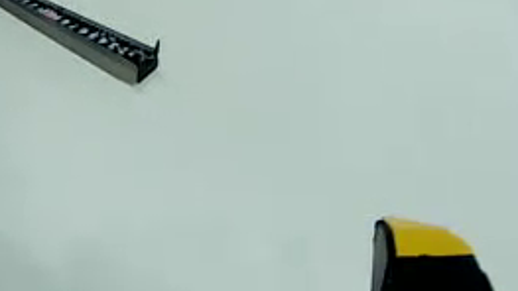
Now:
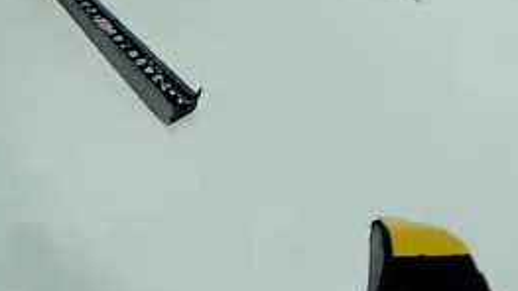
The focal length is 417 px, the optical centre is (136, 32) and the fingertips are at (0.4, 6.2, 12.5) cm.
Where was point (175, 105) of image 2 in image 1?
[138, 64]
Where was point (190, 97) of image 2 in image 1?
[149, 53]
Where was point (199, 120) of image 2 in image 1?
[165, 75]
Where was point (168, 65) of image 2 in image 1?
[120, 32]
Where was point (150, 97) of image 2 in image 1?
[110, 65]
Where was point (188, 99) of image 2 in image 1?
[148, 55]
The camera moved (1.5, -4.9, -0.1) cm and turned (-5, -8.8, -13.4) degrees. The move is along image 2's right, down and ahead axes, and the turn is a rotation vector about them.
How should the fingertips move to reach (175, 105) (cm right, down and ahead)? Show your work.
Same point in image 1: (138, 64)
Lens distortion: small
Corrected for the turn = (138, 64) rotated by (5, 8.8, 13.4) degrees = (199, 35)
Parallax in y = 35 - 105 = -70 px
Pixels from centre = 35 - 32 = 3 px
Depth = (focal length × move down - pixels from centre × move ahead) / parallax = (417 × (-4.9) - 3 × (-0.1)) / (-70) = (-2043.3 - (-0.3)) / (-70) = -2043 / (-70) = 29.2 cm
Right of the camera = (x - centre x) × depth / focal length = (175 - 136) × 29.2 / 417 = 2.7 cm
Down from the camera = (y - centre y) × depth / focal length = (105 - 32) × 29.2 / 417 = 5.1 cm
From the fingertips = (right, down, depth) - fingertips = (2.7, 5.1, 29.2) - (0.4, 6.2, 12.5) = (2.3, -1.1, 16.7) cm
If I closed now, would that point be between the fingertips? no
